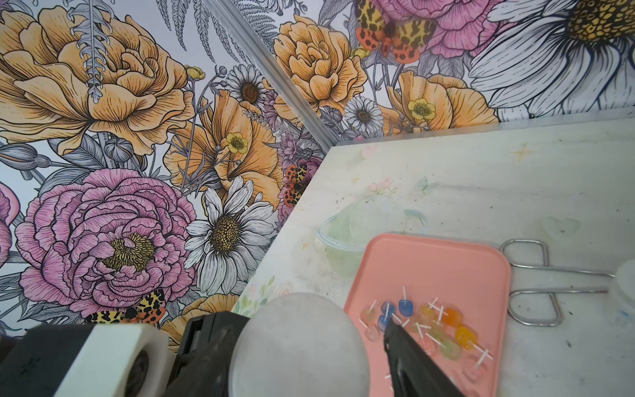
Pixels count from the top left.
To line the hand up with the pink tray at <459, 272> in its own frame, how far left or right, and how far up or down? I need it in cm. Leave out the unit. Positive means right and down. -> (22, 14)
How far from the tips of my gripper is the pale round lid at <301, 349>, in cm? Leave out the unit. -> 2
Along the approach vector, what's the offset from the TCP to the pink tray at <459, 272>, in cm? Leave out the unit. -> 19
